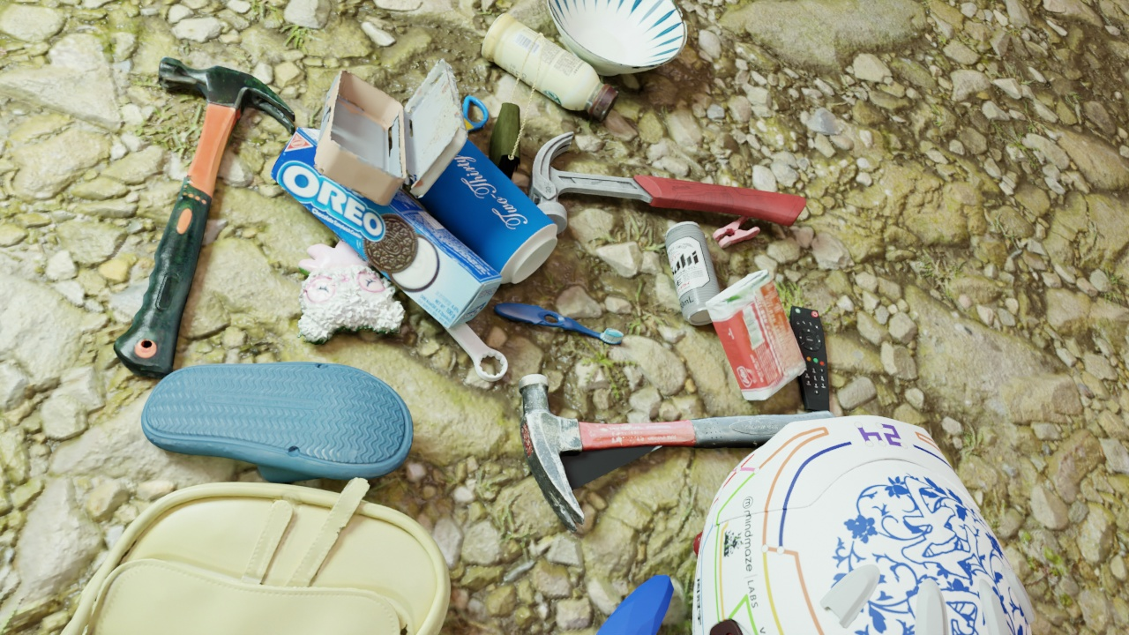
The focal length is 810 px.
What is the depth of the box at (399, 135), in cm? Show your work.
Opposite edges: (319, 132), (467, 132)
Actual size ≈ 13.7 cm
Size in pixels = 467 − 319 = 148 px
Distance from the camera = focal length × actual size / size in pixels = 810 × 13.7 / 148 = 75.0 cm
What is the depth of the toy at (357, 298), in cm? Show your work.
Opposite edges: (299, 305), (402, 306)
Actual size ≈ 9.3 cm
Size in pixels = √((402 − 299)² + (306 − 305)²) = 103 px
Distance from the camera = focal length × actual size / size in pixels = 810 × 9.3 / 103 = 73.1 cm
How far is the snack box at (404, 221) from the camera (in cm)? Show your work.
Opposite edges: (286, 144), (483, 308)
Actual size ≈ 23.6 cm
Size in pixels = √((483 − 286)² + (308 − 144)²) = 256 px
Distance from the camera = focal length × actual size / size in pixels = 810 × 23.6 / 256 = 74.7 cm
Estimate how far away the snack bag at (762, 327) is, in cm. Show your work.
Opposite edges: (733, 283), (778, 391)
Actual size ≈ 11.8 cm
Size in pixels = √((778 − 733)² + (391 − 283)²) = 117 px
Distance from the camera = focal length × actual size / size in pixels = 810 × 11.8 / 117 = 81.7 cm
